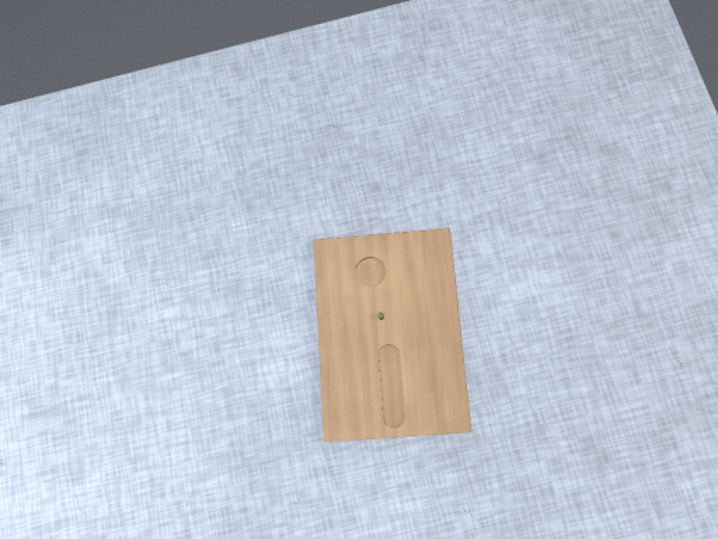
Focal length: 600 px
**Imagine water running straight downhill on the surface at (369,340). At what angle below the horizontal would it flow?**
approximately 0°

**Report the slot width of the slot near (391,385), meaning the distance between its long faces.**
approximately 14 millimeters

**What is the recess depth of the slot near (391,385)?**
approximately 4 millimeters

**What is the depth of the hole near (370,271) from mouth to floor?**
approximately 4 millimeters

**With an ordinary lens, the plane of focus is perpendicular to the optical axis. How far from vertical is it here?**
approximately 76°

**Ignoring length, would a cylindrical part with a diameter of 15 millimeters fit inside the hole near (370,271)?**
yes

